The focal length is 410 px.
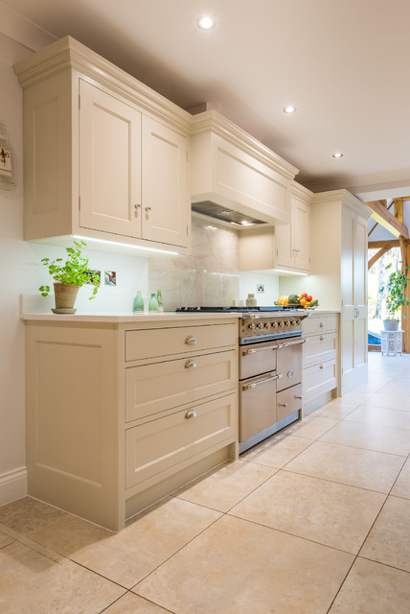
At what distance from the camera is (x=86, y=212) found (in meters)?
2.11

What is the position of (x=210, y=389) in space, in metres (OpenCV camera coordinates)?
(0.03, 0.48, 2.39)

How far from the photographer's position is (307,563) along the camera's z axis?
1.58 meters

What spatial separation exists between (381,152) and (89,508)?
4.07m

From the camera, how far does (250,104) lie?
317cm

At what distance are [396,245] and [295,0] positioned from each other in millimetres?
8448

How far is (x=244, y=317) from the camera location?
267cm

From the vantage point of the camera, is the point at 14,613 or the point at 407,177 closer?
the point at 14,613

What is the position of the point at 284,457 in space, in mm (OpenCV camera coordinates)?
(523, 980, 2701)

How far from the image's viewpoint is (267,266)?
4059mm

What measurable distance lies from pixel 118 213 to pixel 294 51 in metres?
1.48

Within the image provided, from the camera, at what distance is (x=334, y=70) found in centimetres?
273

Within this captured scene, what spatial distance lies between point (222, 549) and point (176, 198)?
204 cm

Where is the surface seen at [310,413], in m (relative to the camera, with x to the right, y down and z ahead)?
(0.98, 0.99, 3.83)

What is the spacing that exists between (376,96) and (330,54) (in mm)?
719

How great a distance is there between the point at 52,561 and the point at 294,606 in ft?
2.99

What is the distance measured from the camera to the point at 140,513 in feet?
6.42

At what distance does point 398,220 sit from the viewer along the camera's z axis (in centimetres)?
873

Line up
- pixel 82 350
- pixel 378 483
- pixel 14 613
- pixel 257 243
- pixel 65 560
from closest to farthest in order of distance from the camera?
pixel 14 613 → pixel 65 560 → pixel 82 350 → pixel 378 483 → pixel 257 243

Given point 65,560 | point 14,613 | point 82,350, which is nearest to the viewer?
point 14,613

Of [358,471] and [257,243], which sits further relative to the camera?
[257,243]

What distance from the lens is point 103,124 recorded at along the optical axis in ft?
7.27
